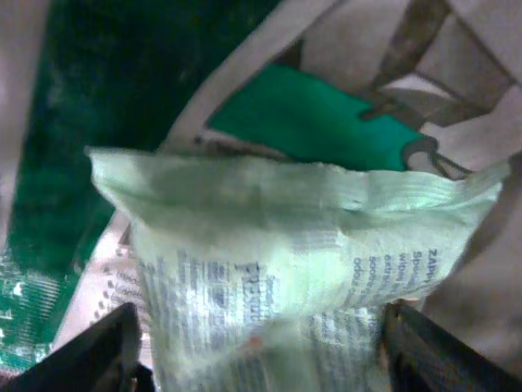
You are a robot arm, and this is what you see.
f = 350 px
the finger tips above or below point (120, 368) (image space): above
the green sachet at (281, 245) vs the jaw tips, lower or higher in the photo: higher
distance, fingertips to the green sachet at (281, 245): 26 millimeters
